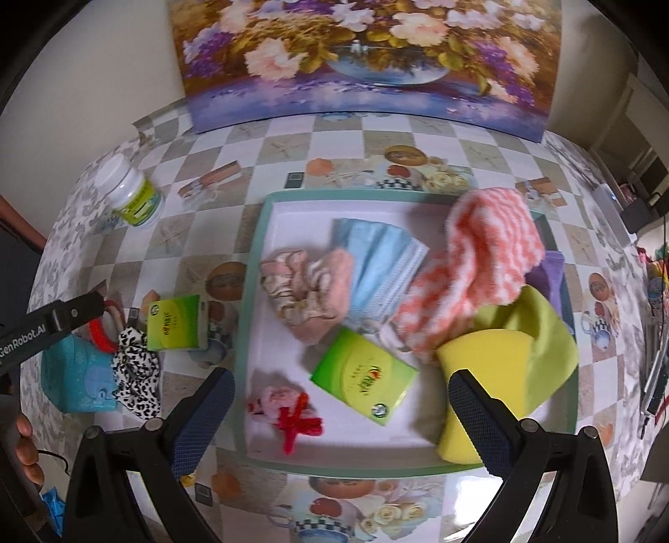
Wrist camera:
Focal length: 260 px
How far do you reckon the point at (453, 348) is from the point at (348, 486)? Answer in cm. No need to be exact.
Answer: Roughly 14 centimeters.
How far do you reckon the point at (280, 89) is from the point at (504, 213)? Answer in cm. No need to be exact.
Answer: Roughly 33 centimeters.
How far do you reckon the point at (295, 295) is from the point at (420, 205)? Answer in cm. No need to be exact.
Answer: Roughly 14 centimeters.
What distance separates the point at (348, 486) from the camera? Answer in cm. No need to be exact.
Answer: Close to 17 centimeters.
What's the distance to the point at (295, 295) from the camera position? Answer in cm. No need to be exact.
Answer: About 19 centimeters.
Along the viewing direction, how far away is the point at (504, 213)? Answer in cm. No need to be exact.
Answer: The point at (504, 213) sits about 16 centimeters away.
